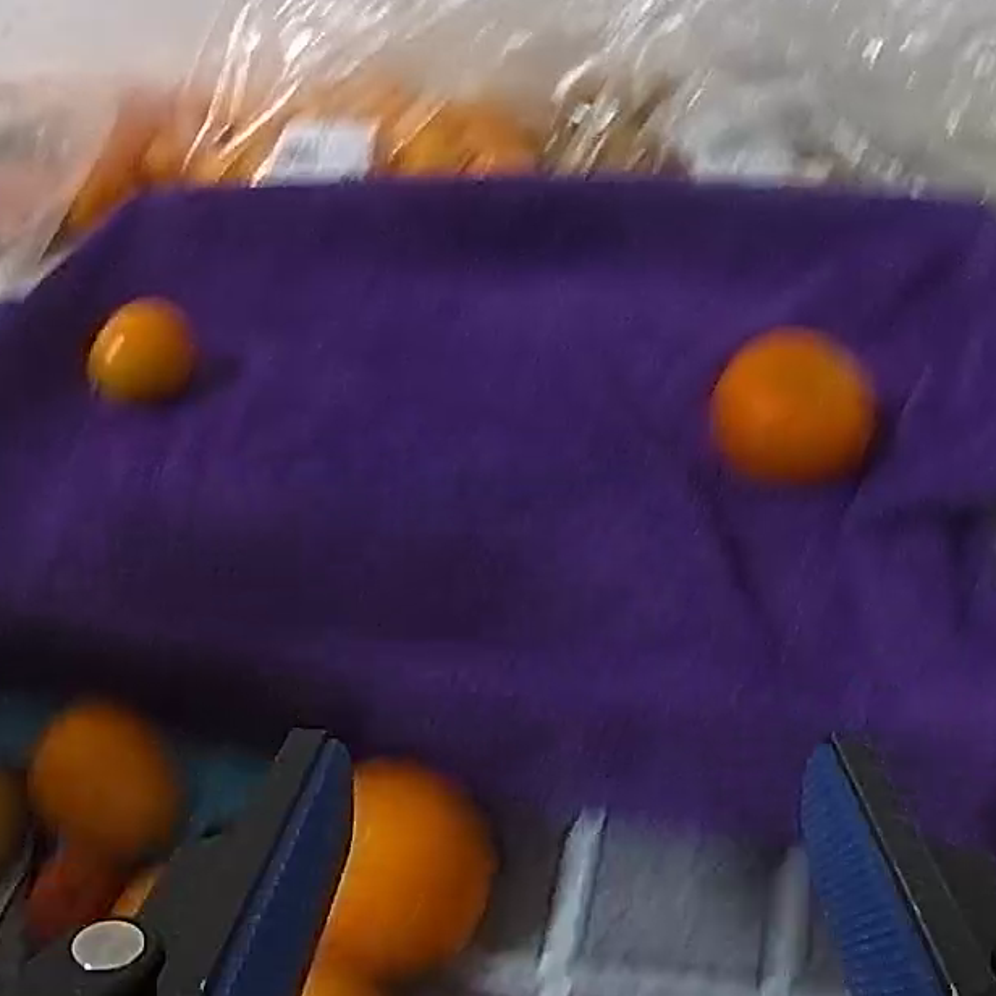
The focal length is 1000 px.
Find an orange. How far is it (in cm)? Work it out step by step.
Position in the image: (796, 416)
Opposite edges: (712, 406), (875, 406)
Span in pixels = 875 - 712 = 163 px
Actual span ≈ 4.2 cm
Depth = focal length * actual span / span in pixels = 1000 * 4.2 / 163 = 25.8 cm
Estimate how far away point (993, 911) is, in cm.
8.3
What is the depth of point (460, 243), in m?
0.339
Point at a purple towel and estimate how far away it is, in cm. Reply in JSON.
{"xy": [437, 511], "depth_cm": 26.3}
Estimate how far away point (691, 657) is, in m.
0.220
